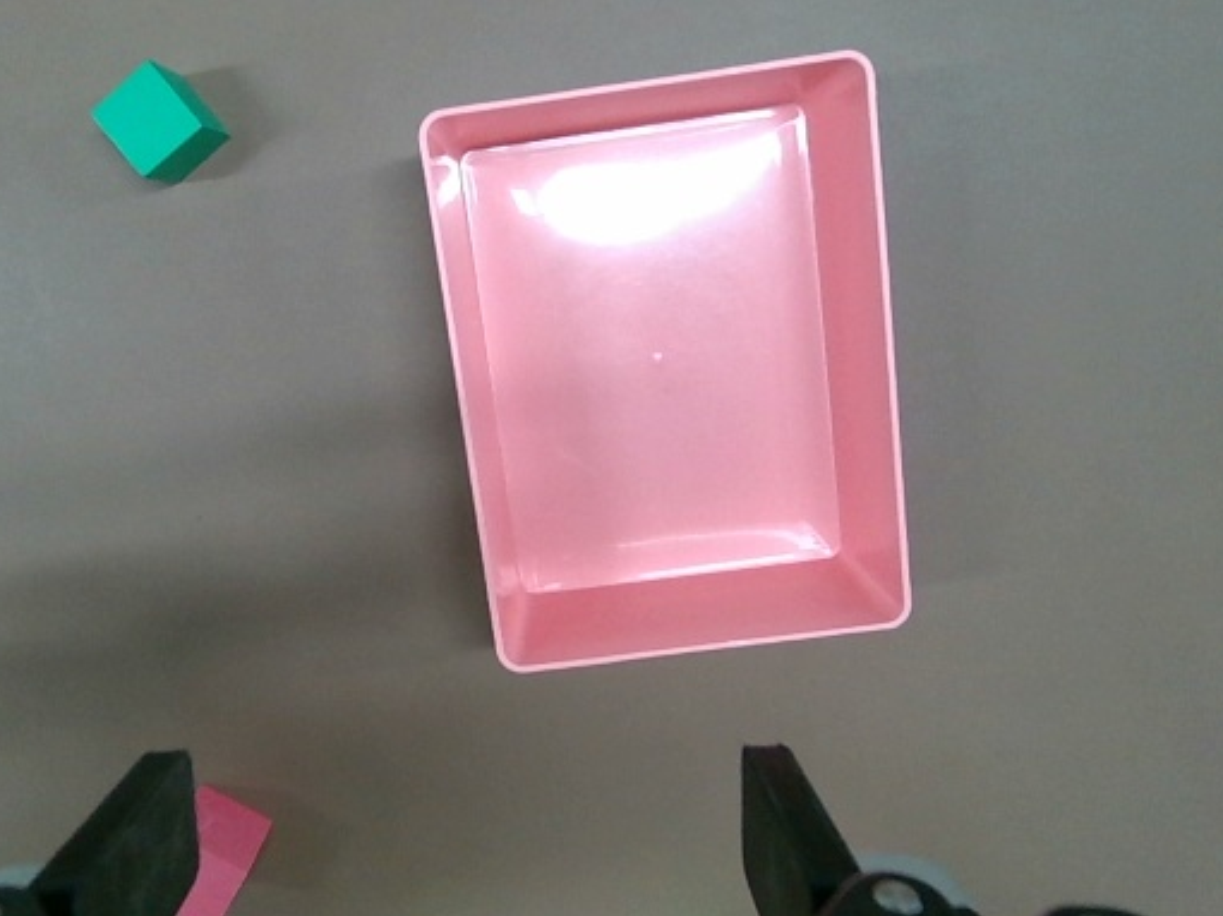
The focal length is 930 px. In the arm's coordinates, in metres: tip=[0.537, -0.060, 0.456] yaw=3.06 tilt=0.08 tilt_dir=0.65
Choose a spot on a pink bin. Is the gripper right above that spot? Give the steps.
Pink bin: pixel (859, 324)
Where the gripper would land: (546, 397)
Gap right in the image ≈ 0.186 m
Gap up in the image ≈ 0.049 m
Image right, in the arm's axes = (cos(yaw), sin(yaw)) = (cos(3.06), sin(3.06)) = (-0.997, 0.082)
Image up, in the arm's axes = (-sin(yaw), cos(yaw)) = (-0.082, -0.997)
Move = gap right × image right + gap up × image up = 0.186 × (-0.997, 0.082) + 0.049 × (-0.082, -0.997) = (-0.189, -0.034) m
New position = tip + move = (0.537, -0.060) + (-0.189, -0.034) = (0.348, -0.094) m
Length of the move = √((-0.189)² + (-0.034)²) = 0.192 m
Lined up (within 0.02 m)? 0.192 ≥ 0.02, so no
